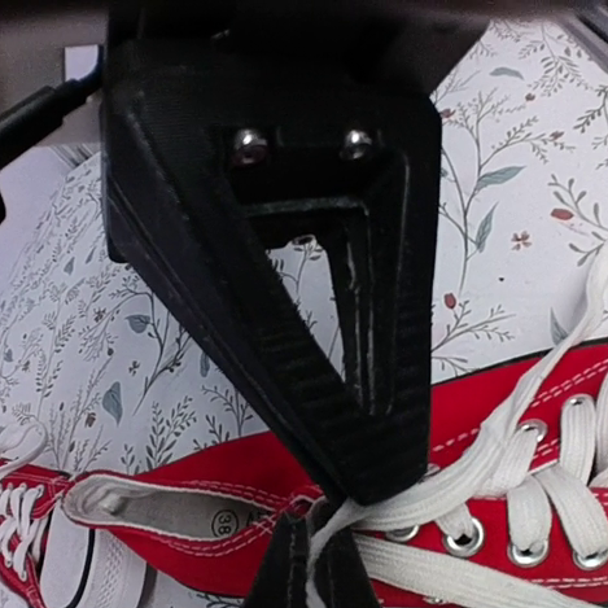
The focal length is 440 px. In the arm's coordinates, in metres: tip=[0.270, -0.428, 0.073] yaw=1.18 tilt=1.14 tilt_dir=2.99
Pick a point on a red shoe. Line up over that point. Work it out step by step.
Red shoe: pixel (73, 573)
Spot straight below the gripper: (398, 546)
Error right in the image ~ -0.126 m
Error up in the image ~ -0.019 m
Image right, in the arm's axes = (cos(yaw), sin(yaw)) = (cos(1.18), sin(1.18)) = (0.381, 0.925)
Image up, in the arm's axes = (-sin(yaw), cos(yaw)) = (-0.925, 0.381)
Move = error right * image right + error up * image up = -0.126 * (0.381, 0.925) + (-0.019) * (-0.925, 0.381) = (-0.030, -0.124) m
Target = tip + move = (0.270, -0.428) + (-0.030, -0.124) = (0.240, -0.552) m
Length of the move = sqrt((-0.030)**2 + (-0.124)**2) = 0.128 m
Lined up before the move (within 0.02 m)? 0.128 >= 0.02, so no
